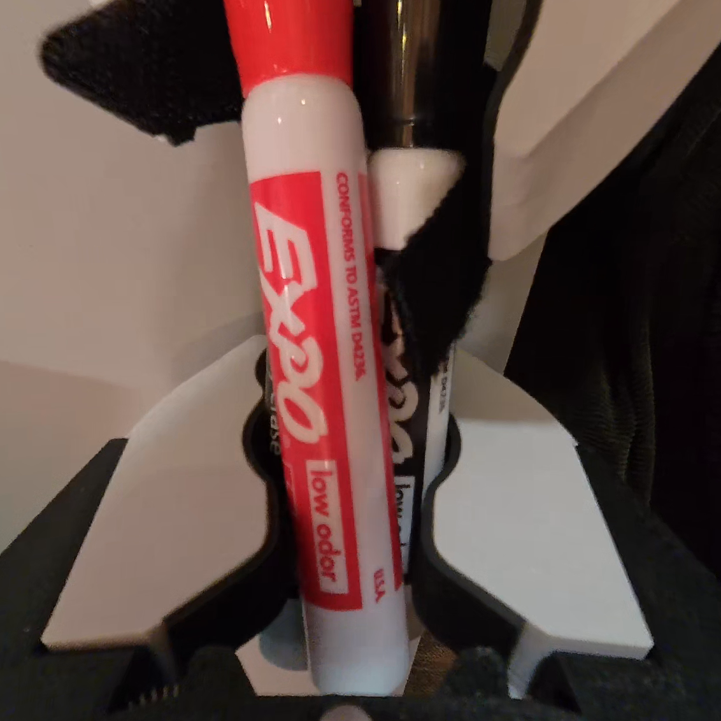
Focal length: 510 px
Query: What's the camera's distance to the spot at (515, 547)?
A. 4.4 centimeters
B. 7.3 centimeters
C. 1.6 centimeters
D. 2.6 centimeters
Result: B
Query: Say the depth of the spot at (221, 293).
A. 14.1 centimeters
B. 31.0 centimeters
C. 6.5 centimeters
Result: A
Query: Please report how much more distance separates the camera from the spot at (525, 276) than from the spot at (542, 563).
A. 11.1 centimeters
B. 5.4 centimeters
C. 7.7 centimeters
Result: C
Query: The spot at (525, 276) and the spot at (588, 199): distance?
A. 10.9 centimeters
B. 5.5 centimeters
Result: A
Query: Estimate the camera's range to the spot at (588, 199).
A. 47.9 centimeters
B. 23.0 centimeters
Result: B
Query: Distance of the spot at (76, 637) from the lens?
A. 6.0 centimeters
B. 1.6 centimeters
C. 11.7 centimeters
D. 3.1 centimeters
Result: A
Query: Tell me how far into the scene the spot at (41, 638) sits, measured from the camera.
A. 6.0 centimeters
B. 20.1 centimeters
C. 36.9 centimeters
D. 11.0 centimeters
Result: A
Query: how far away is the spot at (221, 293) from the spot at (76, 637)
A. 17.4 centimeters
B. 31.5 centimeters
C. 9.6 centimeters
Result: C
